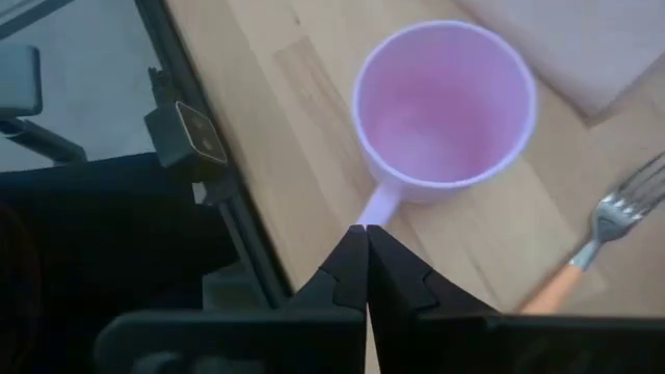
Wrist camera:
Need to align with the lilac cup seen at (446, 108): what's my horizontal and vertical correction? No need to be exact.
right 7 cm / up 2 cm
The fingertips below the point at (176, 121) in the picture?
yes
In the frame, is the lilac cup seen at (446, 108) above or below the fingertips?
above
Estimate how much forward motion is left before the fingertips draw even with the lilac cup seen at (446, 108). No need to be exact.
14 cm
